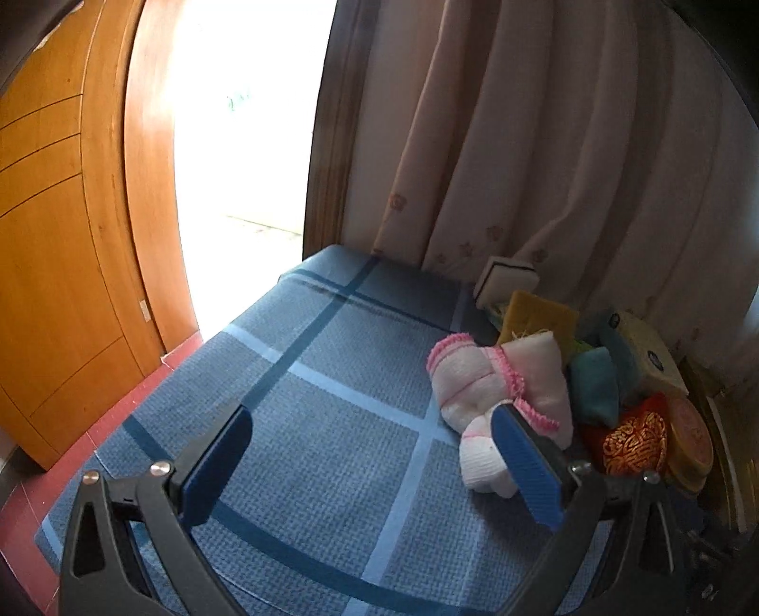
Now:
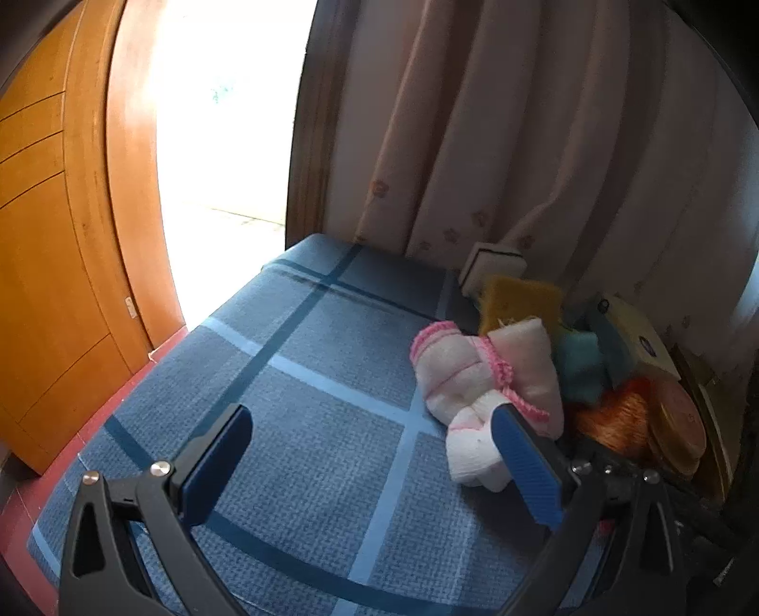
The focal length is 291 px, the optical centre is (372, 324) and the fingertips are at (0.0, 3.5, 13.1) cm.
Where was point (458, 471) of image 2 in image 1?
[469, 477]
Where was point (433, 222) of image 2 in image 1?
[450, 236]
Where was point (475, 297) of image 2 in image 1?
[489, 310]
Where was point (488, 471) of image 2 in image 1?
[499, 477]
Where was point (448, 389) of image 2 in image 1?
[462, 398]
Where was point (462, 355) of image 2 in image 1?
[477, 366]
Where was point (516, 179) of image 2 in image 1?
[530, 194]
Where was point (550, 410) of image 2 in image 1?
[560, 419]
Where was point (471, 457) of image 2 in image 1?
[483, 464]
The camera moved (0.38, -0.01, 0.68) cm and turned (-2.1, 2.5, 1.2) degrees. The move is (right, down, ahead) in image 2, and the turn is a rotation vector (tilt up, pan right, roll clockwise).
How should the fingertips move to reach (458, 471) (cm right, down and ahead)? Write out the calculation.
In image 1: (469, 477)
Lens distortion: too large to triangulate
Depth ≈ 12.8 cm
Right of the camera ≈ 4.3 cm
Down from the camera ≈ 7.4 cm
From the fingertips = (right, down, depth) − fingertips = (4.3, 7.4, 12.8) − (0.0, 3.5, 13.1) = (4.3, 3.9, -0.3) cm
Would the fingertips close on that exact spot? no
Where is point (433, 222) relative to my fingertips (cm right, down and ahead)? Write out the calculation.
In image 1: (450, 236)
Lens distortion: small
Without the rotation = (450, 236) rotated by (2.1, -2.5, -1.2) degrees = (435, 224)
Disparity in x = 435 − 433 = 2 px, too small to triangulate
Depth ≈ 28.3 cm
Right of the camera ≈ 6.4 cm
Down from the camera ≈ -10.6 cm
From the fingertips = (right, down, depth) − fingertips = (6.4, -10.6, 28.3) − (0.0, 3.5, 13.1) = (6.4, -14.1, 15.2) cm
Would the fingertips close on that exact spot? no
